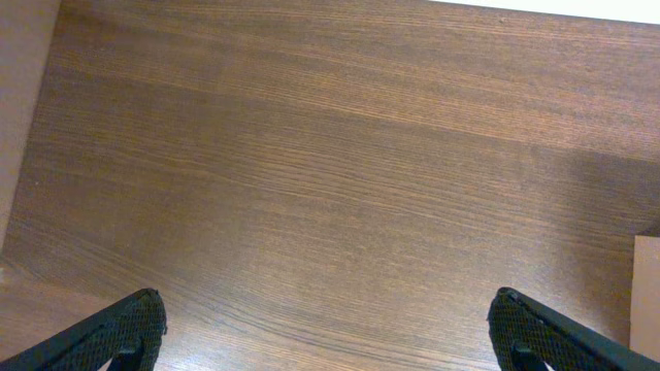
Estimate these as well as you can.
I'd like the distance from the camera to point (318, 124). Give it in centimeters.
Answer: around 39.9 cm
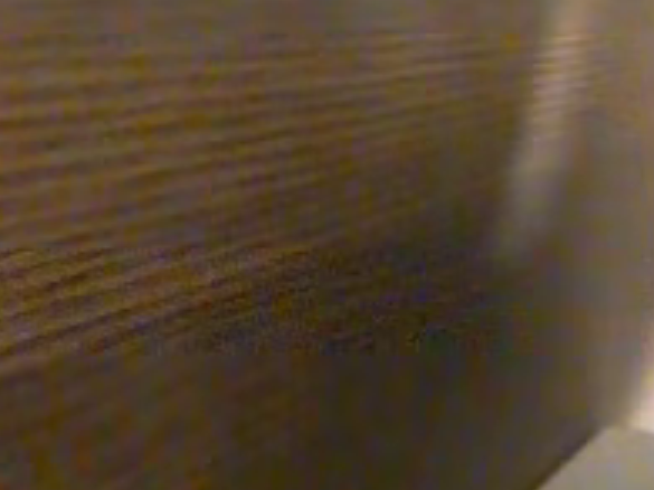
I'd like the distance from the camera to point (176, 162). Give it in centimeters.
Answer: around 13.4 cm
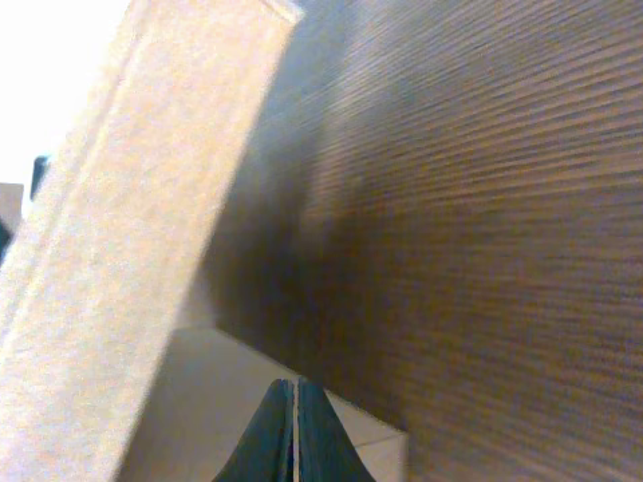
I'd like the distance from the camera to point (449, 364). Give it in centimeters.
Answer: around 13.7 cm
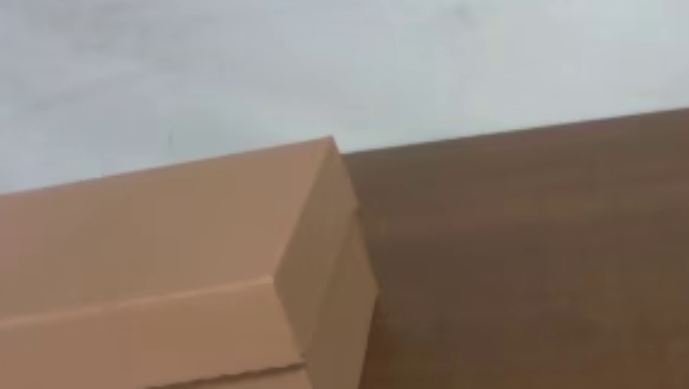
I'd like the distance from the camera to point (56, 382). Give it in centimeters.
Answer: around 33.6 cm
